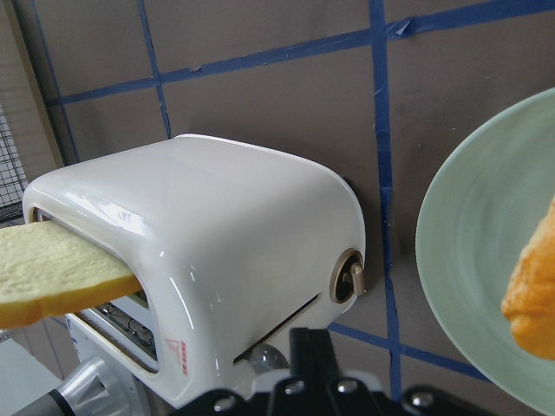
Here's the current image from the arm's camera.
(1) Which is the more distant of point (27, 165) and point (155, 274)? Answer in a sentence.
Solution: Point (27, 165) lies farther out.
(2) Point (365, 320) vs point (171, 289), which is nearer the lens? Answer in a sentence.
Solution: It looks like point (171, 289) is nearer.
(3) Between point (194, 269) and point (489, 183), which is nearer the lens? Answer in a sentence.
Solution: Pretty sure it's point (194, 269).
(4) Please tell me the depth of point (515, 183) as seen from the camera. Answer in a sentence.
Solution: I'd estimate 22.6 cm.
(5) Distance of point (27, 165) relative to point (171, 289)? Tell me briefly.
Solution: Somewhere around 62.8 cm.
